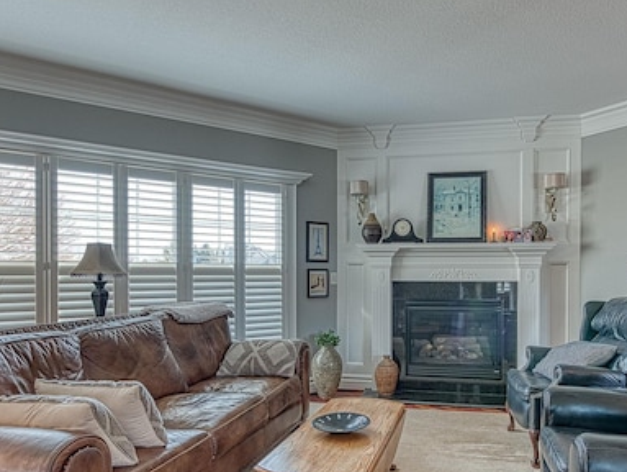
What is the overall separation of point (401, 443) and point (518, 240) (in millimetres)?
2334

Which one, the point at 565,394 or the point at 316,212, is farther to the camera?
the point at 316,212

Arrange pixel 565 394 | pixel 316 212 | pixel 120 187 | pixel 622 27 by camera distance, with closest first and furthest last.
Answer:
pixel 565 394 < pixel 622 27 < pixel 120 187 < pixel 316 212

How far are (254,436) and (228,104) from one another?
3.10 m

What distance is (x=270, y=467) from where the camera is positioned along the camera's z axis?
2.13m

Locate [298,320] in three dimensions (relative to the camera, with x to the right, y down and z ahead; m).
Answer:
(-0.14, 0.89, 5.23)

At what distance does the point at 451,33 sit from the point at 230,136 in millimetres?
2458

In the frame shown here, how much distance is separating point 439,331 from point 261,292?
6.11 ft

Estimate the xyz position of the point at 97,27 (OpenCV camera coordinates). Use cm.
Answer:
(-131, -127, 338)

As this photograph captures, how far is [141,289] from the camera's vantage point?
14.7ft

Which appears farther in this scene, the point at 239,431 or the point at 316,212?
the point at 316,212

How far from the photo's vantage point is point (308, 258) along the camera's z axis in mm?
5321

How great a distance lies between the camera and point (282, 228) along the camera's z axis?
525cm

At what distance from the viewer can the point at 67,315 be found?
13.6 feet

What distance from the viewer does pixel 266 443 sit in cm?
316

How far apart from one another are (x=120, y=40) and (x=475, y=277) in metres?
3.62

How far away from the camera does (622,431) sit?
7.51 feet

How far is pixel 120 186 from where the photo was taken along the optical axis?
445 centimetres

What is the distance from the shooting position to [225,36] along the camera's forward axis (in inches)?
135

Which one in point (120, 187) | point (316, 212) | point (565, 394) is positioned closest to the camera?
point (565, 394)

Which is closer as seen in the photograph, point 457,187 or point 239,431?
point 239,431

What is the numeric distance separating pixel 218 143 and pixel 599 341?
3.71 m

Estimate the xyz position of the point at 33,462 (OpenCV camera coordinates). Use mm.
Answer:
(-900, 741, 1689)
